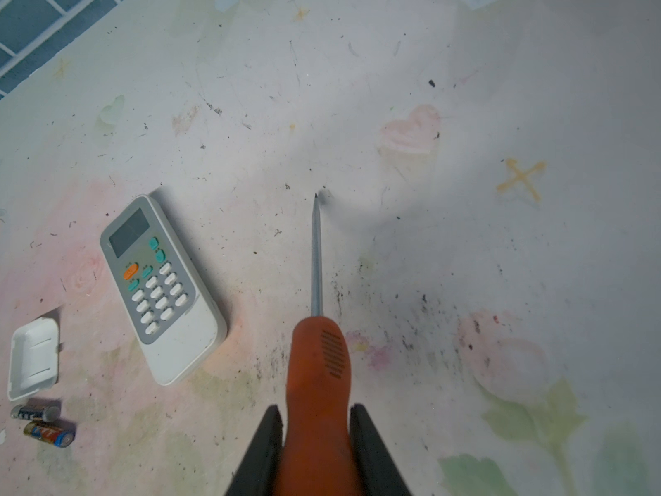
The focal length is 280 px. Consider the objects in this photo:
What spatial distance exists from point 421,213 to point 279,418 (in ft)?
0.428

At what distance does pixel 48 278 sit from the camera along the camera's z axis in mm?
242

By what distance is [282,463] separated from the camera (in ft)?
0.216

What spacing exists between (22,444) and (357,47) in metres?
0.393

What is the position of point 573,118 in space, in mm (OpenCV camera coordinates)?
(132, -66, 165)

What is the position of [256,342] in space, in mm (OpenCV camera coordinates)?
(-48, 57, 175)

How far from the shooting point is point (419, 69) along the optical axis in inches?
7.80

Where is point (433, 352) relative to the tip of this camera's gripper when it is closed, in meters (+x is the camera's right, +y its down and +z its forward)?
(0.061, -0.002, 0.058)

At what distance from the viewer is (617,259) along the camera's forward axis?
0.142 meters

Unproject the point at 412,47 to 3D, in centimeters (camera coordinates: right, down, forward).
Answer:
(5.6, -13.0, 20.4)

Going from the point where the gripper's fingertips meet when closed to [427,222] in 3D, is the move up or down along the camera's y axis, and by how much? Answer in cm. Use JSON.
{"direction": "up", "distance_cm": 6.8}

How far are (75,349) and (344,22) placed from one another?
0.327m

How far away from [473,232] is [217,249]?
0.549 feet

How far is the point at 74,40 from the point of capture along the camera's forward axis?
1.114 ft

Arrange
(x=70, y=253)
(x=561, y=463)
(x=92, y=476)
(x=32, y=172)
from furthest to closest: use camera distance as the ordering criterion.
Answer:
(x=32, y=172) → (x=70, y=253) → (x=92, y=476) → (x=561, y=463)

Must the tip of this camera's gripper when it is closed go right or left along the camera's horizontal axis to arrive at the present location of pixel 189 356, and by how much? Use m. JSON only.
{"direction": "left", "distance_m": 0.082}

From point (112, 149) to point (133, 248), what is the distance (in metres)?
0.128

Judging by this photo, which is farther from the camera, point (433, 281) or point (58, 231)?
point (58, 231)

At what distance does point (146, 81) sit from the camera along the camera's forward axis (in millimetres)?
277

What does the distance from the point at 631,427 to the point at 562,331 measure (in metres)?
0.042

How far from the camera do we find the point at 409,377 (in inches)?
5.85

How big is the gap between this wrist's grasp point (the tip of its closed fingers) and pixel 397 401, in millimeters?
73

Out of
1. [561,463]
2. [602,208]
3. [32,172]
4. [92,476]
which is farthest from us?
[32,172]

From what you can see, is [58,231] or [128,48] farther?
[128,48]

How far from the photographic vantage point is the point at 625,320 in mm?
135

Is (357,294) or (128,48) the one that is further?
(128,48)

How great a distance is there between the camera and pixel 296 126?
8.34 inches
